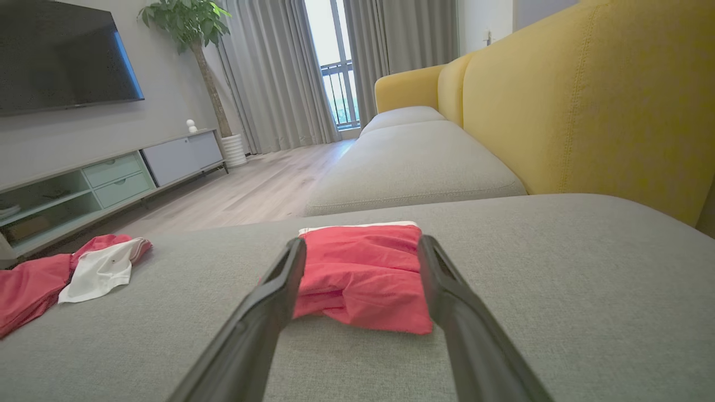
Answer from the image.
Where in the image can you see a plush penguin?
Not in the image.
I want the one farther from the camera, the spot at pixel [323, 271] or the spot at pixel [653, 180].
spot at pixel [653, 180]
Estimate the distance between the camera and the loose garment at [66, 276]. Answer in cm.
42.2
